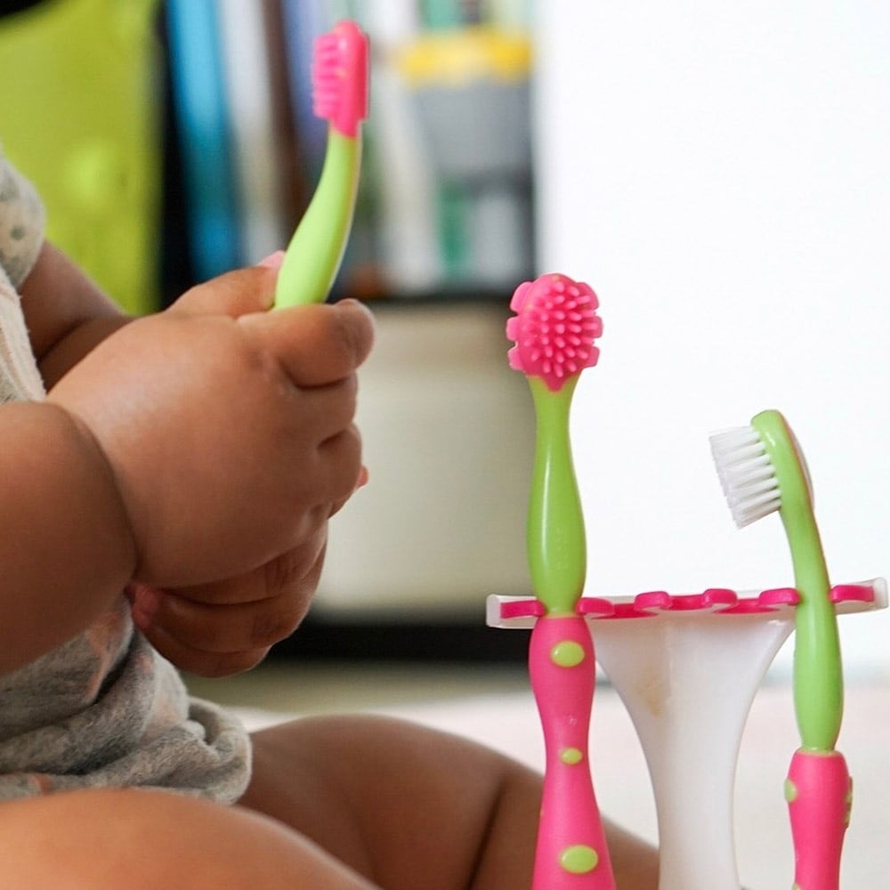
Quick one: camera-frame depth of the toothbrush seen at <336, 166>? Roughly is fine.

35 cm.

